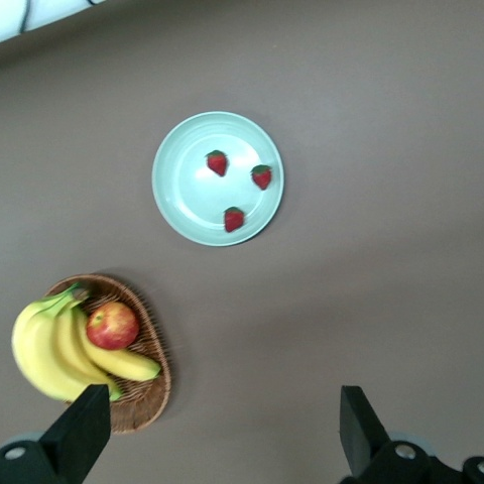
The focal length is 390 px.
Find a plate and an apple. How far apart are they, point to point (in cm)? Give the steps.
Plate: at (193, 197), depth ≈ 60.3 cm
Apple: at (112, 327), depth ≈ 58.3 cm
Offset in the image plane ≈ 22.9 cm
Depth offset = 60.3 - 58.3 = 2.0 cm
Distance = √(offset in the image plane² + depth offset²) = √(22.9² + 2.0²) = 23.0 cm
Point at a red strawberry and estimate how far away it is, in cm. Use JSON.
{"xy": [218, 161], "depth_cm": 57.4}
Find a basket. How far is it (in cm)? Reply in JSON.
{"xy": [141, 403], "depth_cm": 66.2}
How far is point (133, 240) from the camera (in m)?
0.634
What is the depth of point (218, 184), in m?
0.596
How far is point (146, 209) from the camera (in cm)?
62.4
